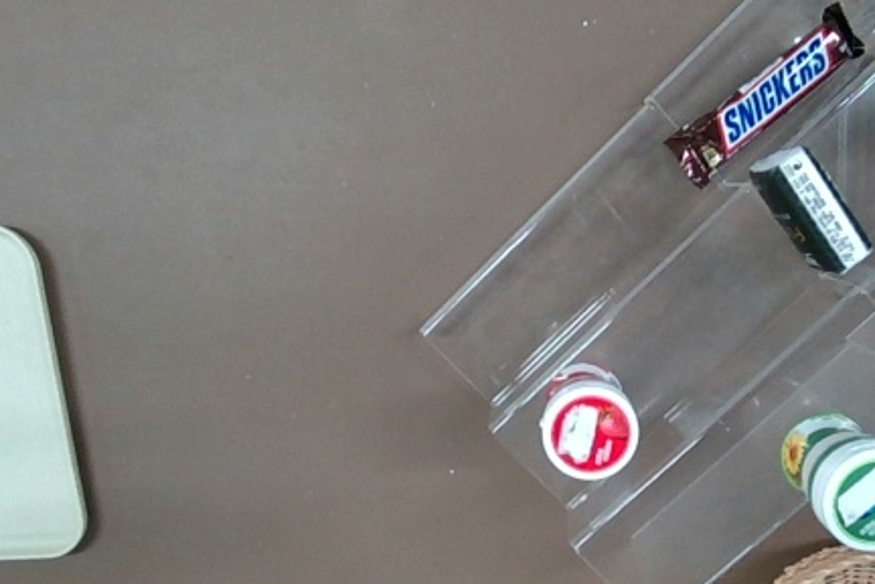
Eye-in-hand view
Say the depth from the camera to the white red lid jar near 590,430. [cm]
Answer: 40.9
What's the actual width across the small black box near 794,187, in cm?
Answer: 3.4
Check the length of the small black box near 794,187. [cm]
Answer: 7.0
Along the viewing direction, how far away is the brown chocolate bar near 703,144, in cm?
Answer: 48.8
